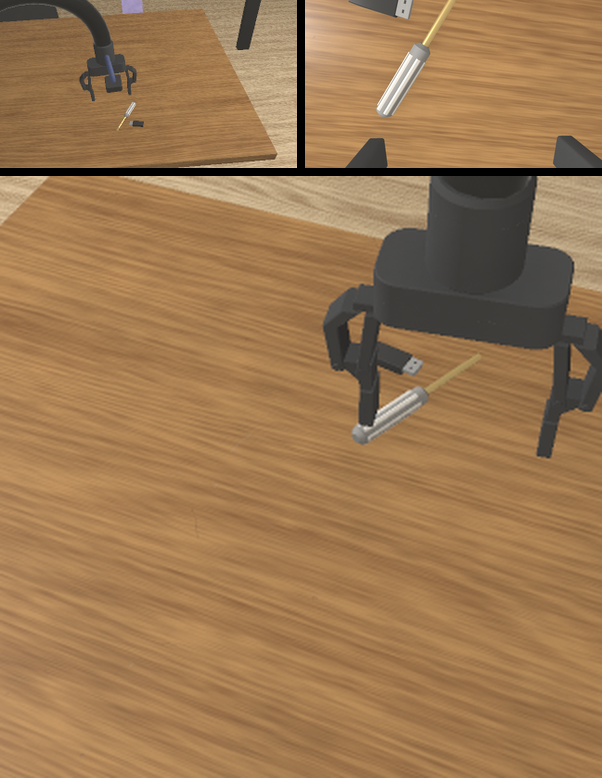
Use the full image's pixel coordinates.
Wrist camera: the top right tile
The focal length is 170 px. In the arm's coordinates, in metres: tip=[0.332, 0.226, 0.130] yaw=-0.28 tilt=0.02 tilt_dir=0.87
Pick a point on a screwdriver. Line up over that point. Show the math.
Screwdriver: at (410, 68)
Where the gripper would land: (465, 120)
Gap right in the image ≈ -0.039 m
Gap up in the image ≈ 0.046 m
Image right, in the arm's axes = (cos(yaw), sin(yaw)) = (cos(-0.28), sin(-0.28)) = (0.961, -0.276)
Image up, in the arm's axes = (-sin(yaw), cos(yaw)) = (0.276, 0.961)
Move = gap right × image right + gap up × image up = -0.039 × (0.961, -0.276) + 0.046 × (0.276, 0.961) = (-0.025, 0.055) m
Target = tip + move = (0.332, 0.226) + (-0.025, 0.055) = (0.307, 0.281) m
Distance to move = √((-0.025)² + 0.055²) = 0.060 m
Lined up to begin with (within 0.02 m)? 0.060 ≥ 0.02, so no
